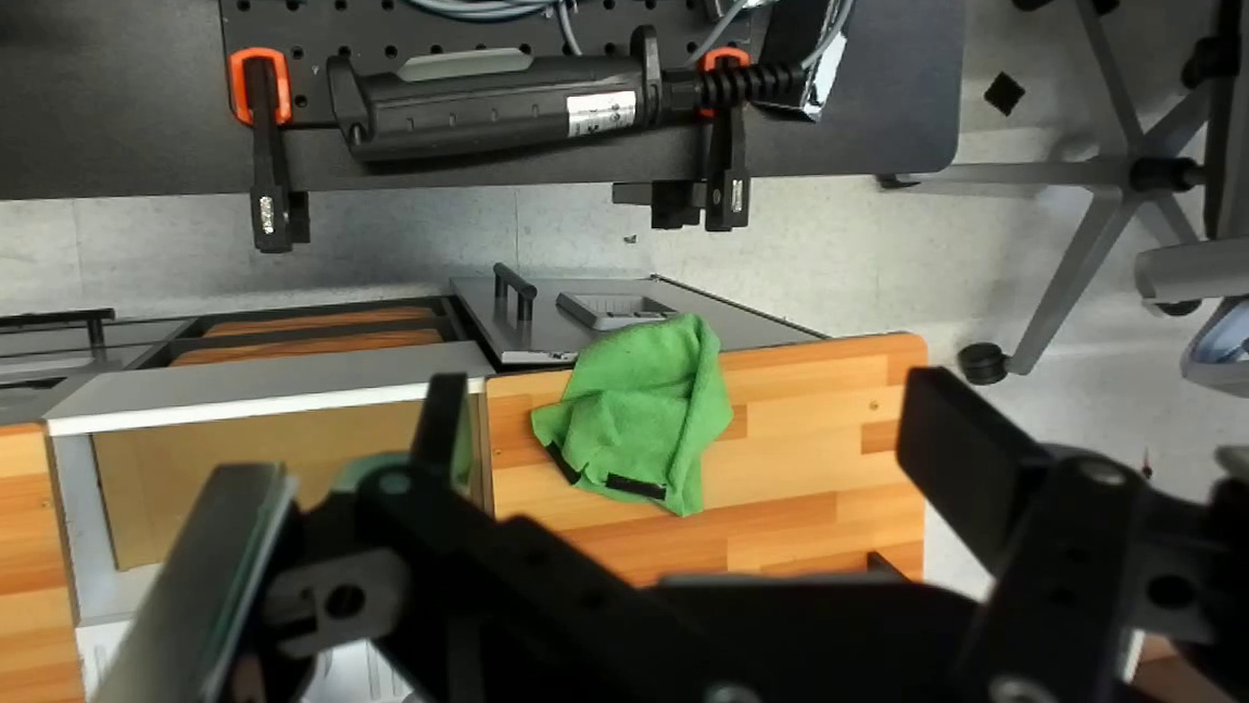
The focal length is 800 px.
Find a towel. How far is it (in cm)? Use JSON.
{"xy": [643, 413], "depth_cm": 63.4}
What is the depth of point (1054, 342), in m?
1.402
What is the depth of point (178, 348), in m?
0.886
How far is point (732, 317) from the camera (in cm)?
86.6
